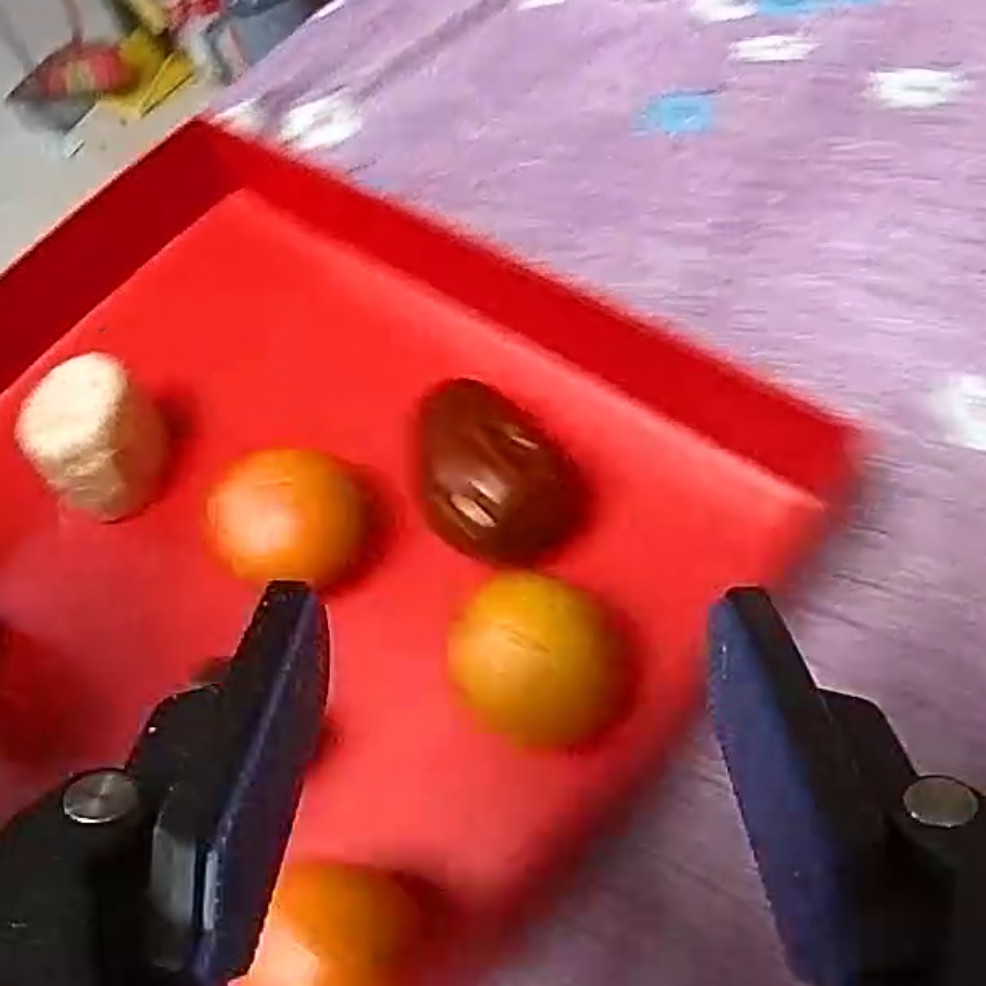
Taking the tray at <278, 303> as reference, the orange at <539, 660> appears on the right side in the photo.
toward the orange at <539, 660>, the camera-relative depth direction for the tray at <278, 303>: closer
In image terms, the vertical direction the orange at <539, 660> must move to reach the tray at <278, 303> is up.
